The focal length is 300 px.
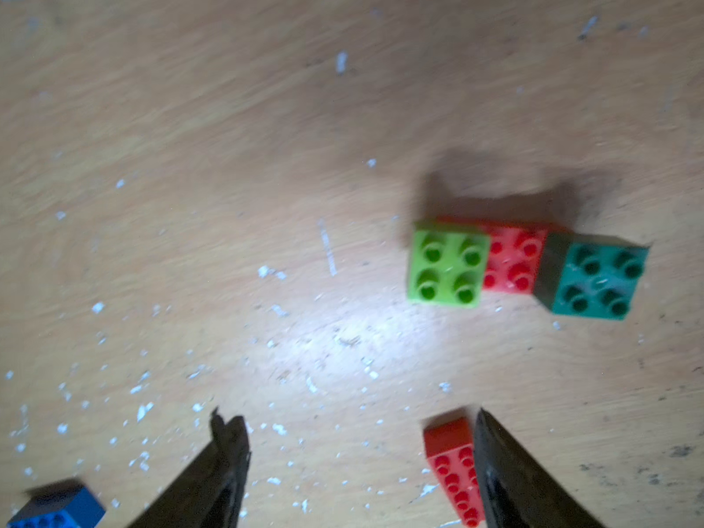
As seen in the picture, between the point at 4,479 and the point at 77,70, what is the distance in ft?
1.080

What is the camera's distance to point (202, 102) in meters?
0.150

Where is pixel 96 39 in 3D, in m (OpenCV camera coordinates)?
(-0.126, -0.103, 0.146)

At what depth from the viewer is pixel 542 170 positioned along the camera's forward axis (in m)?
0.147

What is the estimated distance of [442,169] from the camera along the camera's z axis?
0.150 meters

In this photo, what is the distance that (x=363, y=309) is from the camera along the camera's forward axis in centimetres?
17.8

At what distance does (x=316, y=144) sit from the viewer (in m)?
0.152

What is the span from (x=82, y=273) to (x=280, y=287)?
0.128m

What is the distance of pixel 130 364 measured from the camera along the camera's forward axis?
0.206 m

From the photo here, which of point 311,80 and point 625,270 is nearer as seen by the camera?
point 625,270

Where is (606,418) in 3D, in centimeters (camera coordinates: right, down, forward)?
(16.3, 9.2, 18.8)

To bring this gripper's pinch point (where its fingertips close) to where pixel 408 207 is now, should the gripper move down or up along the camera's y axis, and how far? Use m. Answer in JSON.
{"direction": "up", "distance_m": 0.078}

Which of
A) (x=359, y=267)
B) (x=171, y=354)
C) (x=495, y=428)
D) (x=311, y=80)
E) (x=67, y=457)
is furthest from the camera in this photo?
(x=67, y=457)

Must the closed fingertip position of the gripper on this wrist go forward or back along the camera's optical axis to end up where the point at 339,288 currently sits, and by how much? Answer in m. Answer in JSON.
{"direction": "forward", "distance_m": 0.080}

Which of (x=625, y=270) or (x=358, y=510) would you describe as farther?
(x=358, y=510)

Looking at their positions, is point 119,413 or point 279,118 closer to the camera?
point 279,118

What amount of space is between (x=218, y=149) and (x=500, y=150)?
0.475ft

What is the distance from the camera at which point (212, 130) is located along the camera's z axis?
154 mm

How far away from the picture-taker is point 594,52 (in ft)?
0.426

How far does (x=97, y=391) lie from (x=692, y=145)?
0.381 meters

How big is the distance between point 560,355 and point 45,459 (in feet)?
1.299

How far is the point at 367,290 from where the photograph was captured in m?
0.174

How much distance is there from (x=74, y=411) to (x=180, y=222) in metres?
0.176

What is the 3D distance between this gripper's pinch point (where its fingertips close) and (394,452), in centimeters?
14.1

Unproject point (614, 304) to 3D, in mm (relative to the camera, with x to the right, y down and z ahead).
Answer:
(112, 16, 125)

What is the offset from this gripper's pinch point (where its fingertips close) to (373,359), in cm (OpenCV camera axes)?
(1.3, 0.6, 9.3)

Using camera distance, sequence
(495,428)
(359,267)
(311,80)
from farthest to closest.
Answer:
(359,267)
(311,80)
(495,428)
